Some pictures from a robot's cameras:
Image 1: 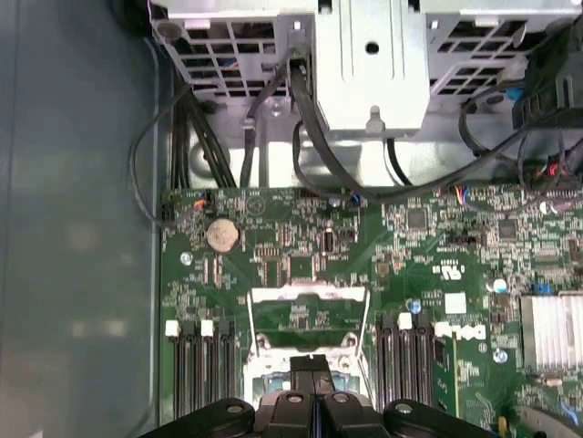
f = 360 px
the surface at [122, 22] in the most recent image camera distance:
18 cm.
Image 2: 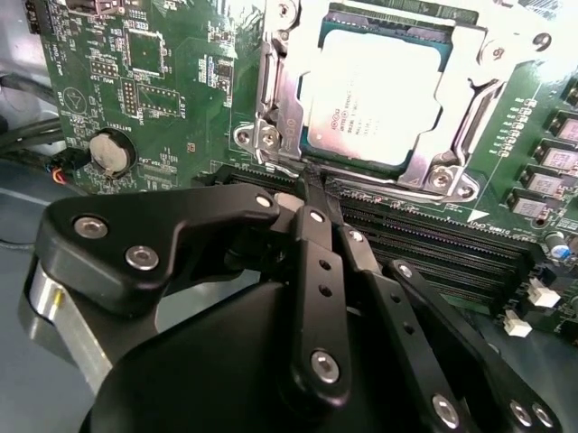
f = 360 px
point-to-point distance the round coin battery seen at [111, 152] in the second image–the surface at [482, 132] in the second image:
16 cm.
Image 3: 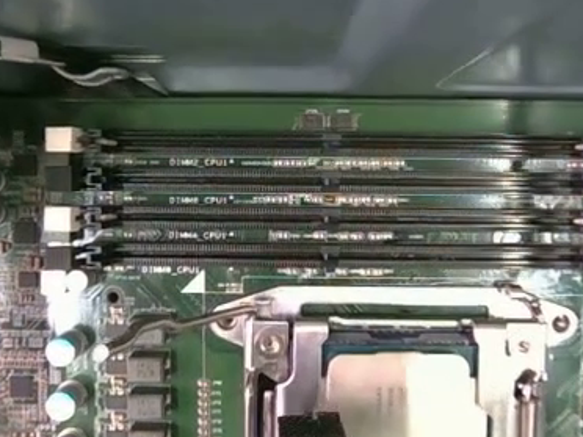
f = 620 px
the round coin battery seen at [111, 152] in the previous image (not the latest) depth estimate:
17 cm.
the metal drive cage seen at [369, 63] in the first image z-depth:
15 cm.
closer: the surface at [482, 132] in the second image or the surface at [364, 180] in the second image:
The surface at [482, 132] in the second image.
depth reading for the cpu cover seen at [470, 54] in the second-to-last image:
11 cm.
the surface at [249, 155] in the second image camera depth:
16 cm.
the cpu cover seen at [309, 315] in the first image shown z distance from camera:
22 cm.
